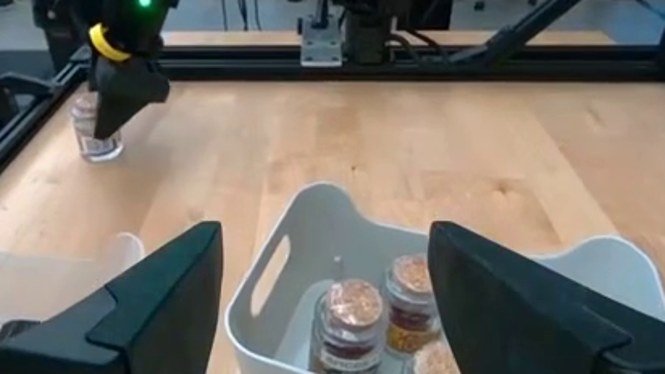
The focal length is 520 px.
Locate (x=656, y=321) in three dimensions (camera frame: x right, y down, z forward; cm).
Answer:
(4.0, 1.7, 7.1)

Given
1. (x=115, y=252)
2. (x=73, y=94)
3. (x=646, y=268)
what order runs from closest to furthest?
1. (x=646, y=268)
2. (x=115, y=252)
3. (x=73, y=94)

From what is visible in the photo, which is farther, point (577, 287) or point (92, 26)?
point (92, 26)

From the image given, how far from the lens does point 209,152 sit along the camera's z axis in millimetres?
506

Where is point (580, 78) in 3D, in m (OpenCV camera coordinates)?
(0.296, -0.132, 0.655)

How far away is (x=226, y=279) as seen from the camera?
371mm

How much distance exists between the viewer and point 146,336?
6.2 cm

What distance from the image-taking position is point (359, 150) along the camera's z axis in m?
0.517

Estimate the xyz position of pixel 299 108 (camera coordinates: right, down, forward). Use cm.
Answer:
(-3.8, -8.8, 58.3)

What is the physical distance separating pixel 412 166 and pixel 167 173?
0.229 m

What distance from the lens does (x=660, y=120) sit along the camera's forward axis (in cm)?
58.4

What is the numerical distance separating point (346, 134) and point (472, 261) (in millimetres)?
457

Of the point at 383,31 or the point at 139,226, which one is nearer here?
the point at 139,226

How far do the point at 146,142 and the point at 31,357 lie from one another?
510mm

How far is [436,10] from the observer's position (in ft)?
2.795

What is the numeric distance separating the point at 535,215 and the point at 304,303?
0.214m

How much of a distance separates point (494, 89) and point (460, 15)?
12.78 inches

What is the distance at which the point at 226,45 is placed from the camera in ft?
2.265

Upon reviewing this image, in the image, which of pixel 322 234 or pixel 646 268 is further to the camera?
pixel 322 234

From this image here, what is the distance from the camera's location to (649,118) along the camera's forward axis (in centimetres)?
58.7

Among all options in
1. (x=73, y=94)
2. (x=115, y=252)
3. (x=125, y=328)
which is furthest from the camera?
(x=73, y=94)

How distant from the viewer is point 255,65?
2.108 feet
